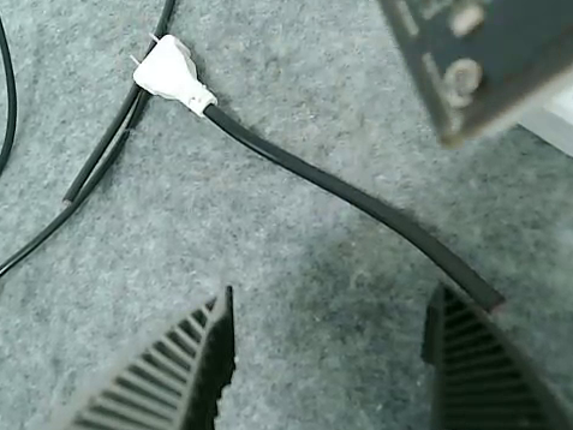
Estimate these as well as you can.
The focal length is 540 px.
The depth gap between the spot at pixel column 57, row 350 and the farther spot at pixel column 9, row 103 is 4.0 cm.
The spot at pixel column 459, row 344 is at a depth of 10.3 cm.
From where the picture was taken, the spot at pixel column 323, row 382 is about 14.6 cm away.
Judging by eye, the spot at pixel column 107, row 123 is 20.5 cm from the camera.
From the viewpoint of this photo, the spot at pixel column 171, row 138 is 19.1 cm away.
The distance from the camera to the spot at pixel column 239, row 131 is 17.4 cm.
